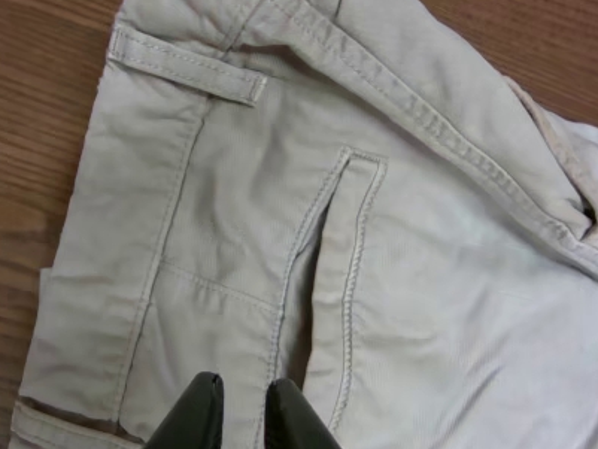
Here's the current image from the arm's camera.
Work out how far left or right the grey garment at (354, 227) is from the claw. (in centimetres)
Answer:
4.1 centimetres to the right
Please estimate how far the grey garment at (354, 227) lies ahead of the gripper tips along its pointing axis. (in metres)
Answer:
0.097 metres
